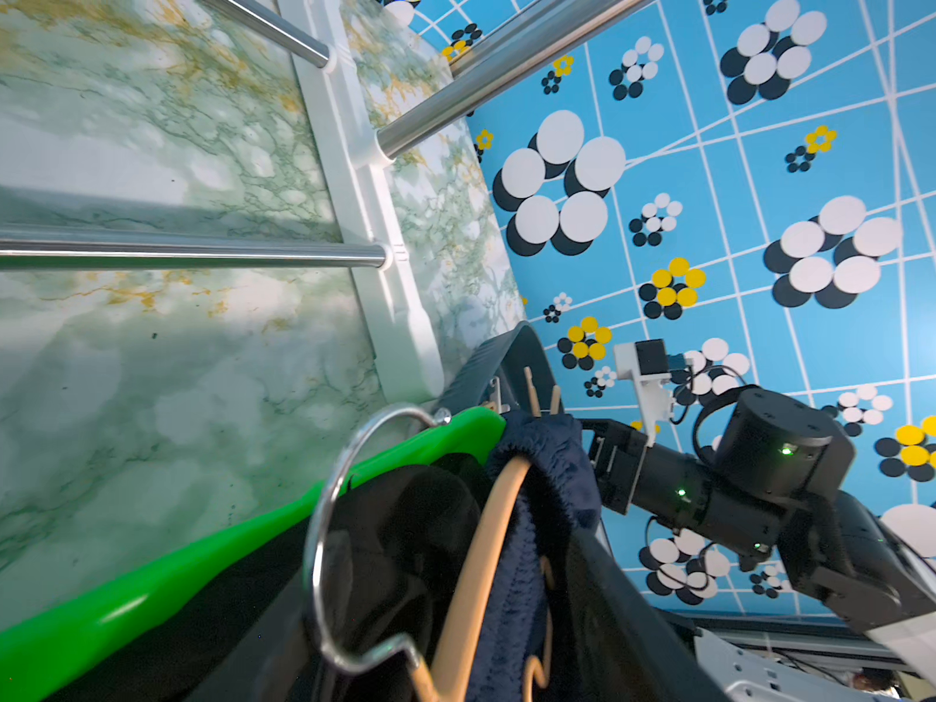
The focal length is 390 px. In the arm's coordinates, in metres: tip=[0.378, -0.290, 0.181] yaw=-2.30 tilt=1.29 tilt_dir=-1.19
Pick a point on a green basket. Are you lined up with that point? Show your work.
Green basket: at (30, 659)
Where the gripper would land if lowered straight down: (132, 572)
Offset right in the picture ≈ -0.052 m
Offset up in the picture ≈ -0.018 m
Picture right, in the arm's axes = (cos(yaw), sin(yaw)) = (cos(-2.30), sin(-2.30)) = (-0.666, -0.746)
Picture up, in the arm's axes = (-sin(yaw), cos(yaw)) = (0.746, -0.666)
Move = offset right · picture right + offset up · picture up = -0.052 · (-0.666, -0.746) + (-0.018) · (0.746, -0.666) = (0.021, 0.051) m
Goal = tip + move = (0.378, -0.290) + (0.021, 0.051) = (0.399, -0.239) m
Distance to move = √(0.021² + 0.051²) = 0.055 m
Lined up (within 0.02 m)? 0.055 ≥ 0.02, so no
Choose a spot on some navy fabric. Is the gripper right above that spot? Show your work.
Navy fabric: at (560, 498)
Where the gripper would land if lowered straight down: (132, 572)
Offset right in the picture ≈ 0.116 m
Offset up in the picture ≈ 0.031 m
Picture right, in the arm's axes = (cos(yaw), sin(yaw)) = (cos(-2.30), sin(-2.30)) = (-0.666, -0.746)
Picture up, in the arm's axes = (-sin(yaw), cos(yaw)) = (0.746, -0.666)
Move = offset right · picture right + offset up · picture up = 0.116 · (-0.666, -0.746) + 0.031 · (0.746, -0.666) = (-0.054, -0.107) m
Goal = tip + move = (0.378, -0.290) + (-0.054, -0.107) = (0.324, -0.397) m
Distance to move = √((-0.054)² + (-0.107)²) = 0.120 m
Lined up (within 0.02 m)? 0.120 ≥ 0.02, so no
